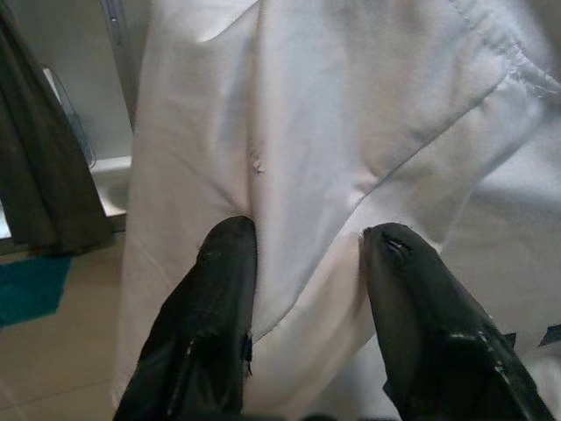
1. Please report the distance between the lens and the surface at [17, 228]. Answer in cm.
97.8
2. Of the surface at [210, 205] and the surface at [59, 400], which one is farther from the camera?
surface at [59, 400]
3. What's the depth to the surface at [6, 96] (cm)?
96.7
4. Give the depth of the surface at [408, 237] relative to the camera. Answer in cm.
8.9
